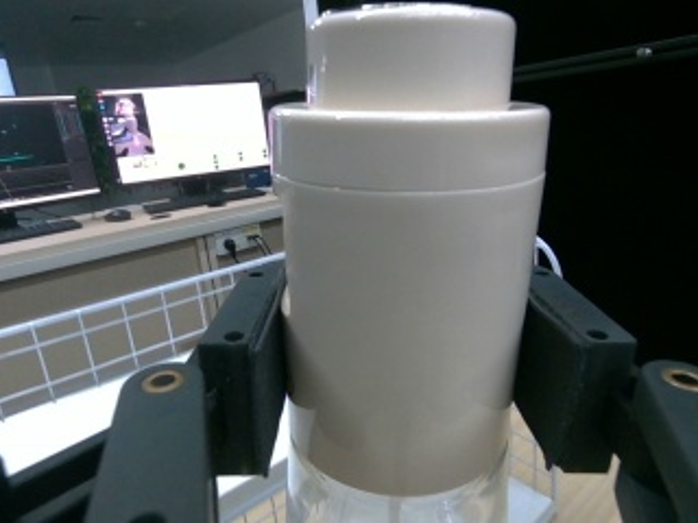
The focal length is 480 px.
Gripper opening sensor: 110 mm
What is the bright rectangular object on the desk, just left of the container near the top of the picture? A computer monitor
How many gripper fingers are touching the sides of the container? Two gripper fingers are touching it.
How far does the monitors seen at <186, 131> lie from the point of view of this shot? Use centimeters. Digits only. 184
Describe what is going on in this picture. A black gripper holds a whitish cylindrical container with a clear lower part, with a white wire rack and a desk with computer screens behind it.
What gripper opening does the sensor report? The sensor reports a gripper opening of 110 mm.
